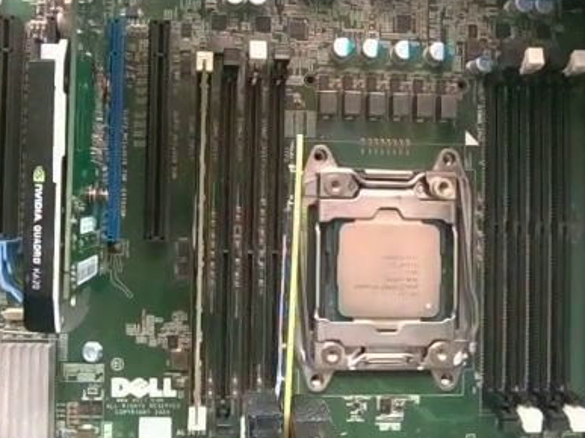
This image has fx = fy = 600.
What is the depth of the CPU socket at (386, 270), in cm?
24.9
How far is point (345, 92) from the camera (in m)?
0.249
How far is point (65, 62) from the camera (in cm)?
18.1
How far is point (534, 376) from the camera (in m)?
0.252
